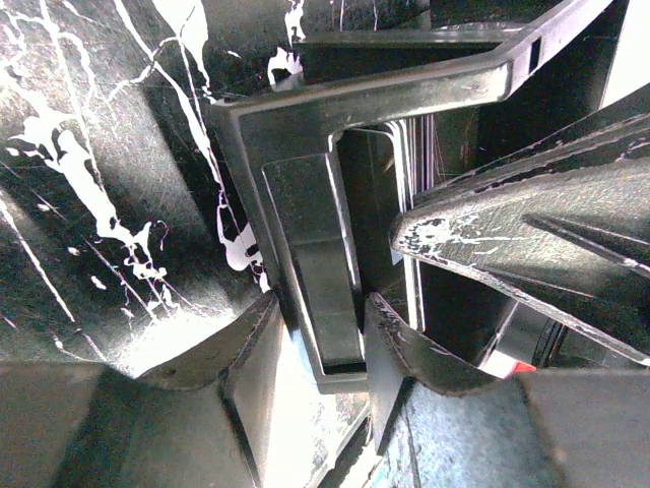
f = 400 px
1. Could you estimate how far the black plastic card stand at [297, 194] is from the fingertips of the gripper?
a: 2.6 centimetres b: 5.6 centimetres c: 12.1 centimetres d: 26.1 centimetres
b
